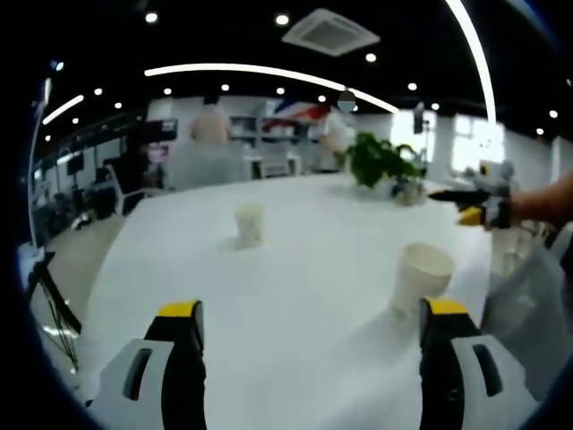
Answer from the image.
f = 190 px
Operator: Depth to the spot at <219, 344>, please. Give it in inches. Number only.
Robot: 7.3
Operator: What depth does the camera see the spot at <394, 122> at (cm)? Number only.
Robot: 511.5
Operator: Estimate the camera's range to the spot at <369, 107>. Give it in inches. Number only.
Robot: 224.4
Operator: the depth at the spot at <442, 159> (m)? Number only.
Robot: 4.145
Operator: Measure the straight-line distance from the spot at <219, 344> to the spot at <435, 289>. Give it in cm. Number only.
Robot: 26.4
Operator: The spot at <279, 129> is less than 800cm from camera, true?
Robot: Yep.
